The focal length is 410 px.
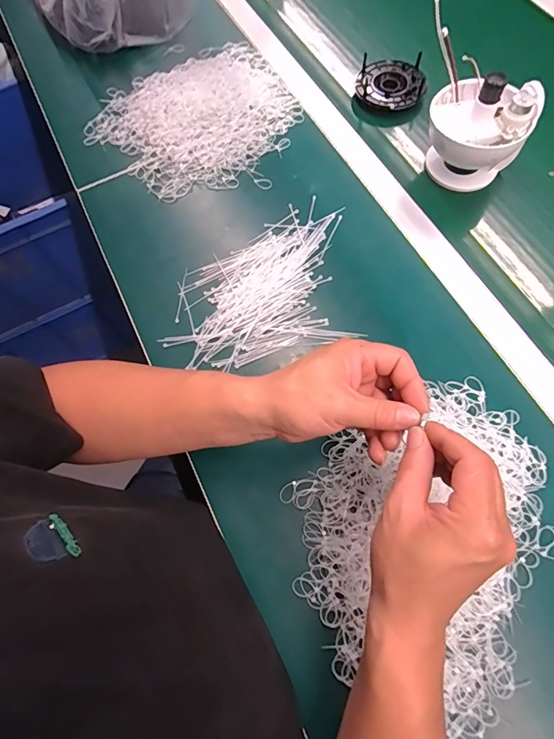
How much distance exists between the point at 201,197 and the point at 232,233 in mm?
80

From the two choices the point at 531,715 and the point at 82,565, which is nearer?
the point at 82,565

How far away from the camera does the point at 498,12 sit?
78.9cm

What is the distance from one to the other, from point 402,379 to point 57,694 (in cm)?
26.9

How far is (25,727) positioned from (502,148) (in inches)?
24.30

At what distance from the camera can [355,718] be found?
26.6 cm

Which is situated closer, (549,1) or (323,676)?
(323,676)

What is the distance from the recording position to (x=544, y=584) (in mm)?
362

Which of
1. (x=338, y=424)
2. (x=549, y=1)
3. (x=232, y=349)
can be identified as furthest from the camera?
(x=549, y=1)

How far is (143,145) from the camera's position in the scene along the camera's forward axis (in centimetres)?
59.0

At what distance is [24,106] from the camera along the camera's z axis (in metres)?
0.980

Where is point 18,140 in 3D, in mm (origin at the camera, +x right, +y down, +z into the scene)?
(-648, -573, 1031)

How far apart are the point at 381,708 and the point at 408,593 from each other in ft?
0.231

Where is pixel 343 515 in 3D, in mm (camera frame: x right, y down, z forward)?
(63, 137, 388)

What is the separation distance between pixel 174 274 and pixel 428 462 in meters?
0.369

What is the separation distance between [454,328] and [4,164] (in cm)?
118.4

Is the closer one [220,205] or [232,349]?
[232,349]

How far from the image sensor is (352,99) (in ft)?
2.068

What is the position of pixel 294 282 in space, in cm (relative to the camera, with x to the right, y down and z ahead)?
(2.1, -10.5, 49.2)

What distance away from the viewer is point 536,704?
333 mm

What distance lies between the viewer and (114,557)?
265 mm

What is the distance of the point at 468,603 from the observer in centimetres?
35.3

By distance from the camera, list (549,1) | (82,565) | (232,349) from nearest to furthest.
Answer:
(82,565), (232,349), (549,1)
